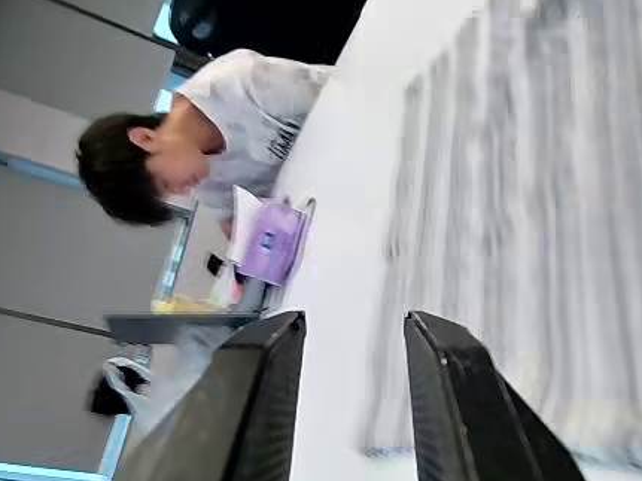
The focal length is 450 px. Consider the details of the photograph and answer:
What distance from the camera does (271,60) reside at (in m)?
1.042

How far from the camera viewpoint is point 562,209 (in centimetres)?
20.7

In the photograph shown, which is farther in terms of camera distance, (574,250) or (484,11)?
(484,11)

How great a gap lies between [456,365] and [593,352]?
13.0 centimetres

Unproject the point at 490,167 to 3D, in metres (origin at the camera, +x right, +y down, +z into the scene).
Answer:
(0.105, -0.045, 0.278)

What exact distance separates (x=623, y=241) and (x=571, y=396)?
65mm

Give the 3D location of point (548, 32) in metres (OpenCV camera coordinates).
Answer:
(0.132, -0.120, 0.269)

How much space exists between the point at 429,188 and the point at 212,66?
0.820 metres

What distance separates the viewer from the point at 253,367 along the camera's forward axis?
70 millimetres

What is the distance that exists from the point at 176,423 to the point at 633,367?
15.5 cm

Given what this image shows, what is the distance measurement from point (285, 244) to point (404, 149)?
295 mm

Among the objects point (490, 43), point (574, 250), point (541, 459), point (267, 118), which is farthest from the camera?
point (267, 118)

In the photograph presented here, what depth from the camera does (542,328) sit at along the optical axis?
0.626 feet

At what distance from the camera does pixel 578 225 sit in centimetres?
19.4

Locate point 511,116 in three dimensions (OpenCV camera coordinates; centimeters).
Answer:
(11.6, -7.5, 27.7)

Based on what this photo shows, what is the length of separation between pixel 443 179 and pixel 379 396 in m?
0.167

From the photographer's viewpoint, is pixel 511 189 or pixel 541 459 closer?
pixel 541 459

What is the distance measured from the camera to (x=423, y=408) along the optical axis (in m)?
0.075

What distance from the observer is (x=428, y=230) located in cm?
33.0

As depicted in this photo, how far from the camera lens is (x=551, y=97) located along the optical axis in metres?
0.246

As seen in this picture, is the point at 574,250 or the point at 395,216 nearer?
the point at 574,250

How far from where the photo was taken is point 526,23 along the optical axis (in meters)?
0.296

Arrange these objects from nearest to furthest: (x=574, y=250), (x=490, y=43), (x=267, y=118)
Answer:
1. (x=574, y=250)
2. (x=490, y=43)
3. (x=267, y=118)
